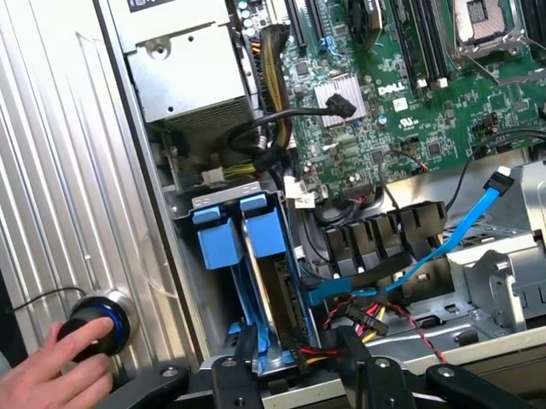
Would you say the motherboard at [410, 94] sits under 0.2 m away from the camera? no
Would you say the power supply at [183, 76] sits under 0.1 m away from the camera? no
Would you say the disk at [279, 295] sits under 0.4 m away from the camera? yes
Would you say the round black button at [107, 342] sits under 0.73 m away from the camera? yes
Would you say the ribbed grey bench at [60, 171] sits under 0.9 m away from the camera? yes
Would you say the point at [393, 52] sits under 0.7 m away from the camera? yes
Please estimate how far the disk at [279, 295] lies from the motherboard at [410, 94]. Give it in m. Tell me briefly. Just about 0.254 m.
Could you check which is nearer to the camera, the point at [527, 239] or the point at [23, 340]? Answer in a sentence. The point at [527, 239] is closer.
